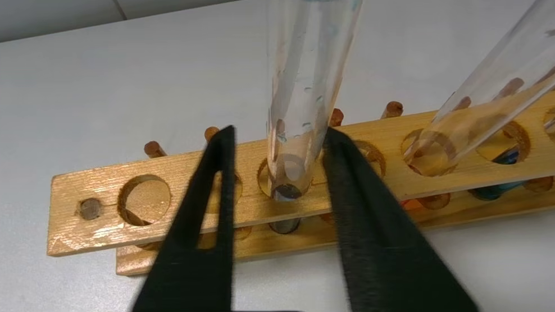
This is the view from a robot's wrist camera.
Compared with the point at column 455, row 238, is the wooden rack at column 84, row 230 closer to the camera? Yes.
So which is further, the point at column 136, row 29 or the point at column 444, row 191? The point at column 136, row 29.
distance camera the point at column 547, row 197 8.7 inches.
The point at column 123, row 42 — depth? 11.8 inches.
How far away does the point at column 350, row 87 sit from the point where this was shot? 10.8 inches.
How far does the point at column 368, row 84 lie from the point of view of this shot? 10.8 inches.
